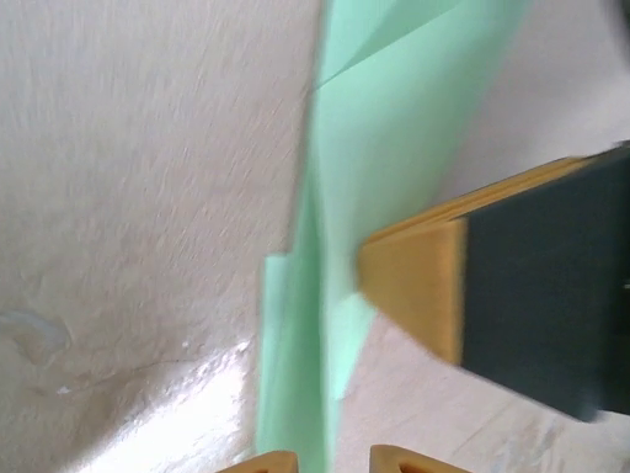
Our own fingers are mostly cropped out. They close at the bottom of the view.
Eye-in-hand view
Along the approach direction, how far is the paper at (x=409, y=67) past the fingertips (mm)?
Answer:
94
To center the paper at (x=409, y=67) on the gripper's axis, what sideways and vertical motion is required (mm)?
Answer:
right by 24; up by 70
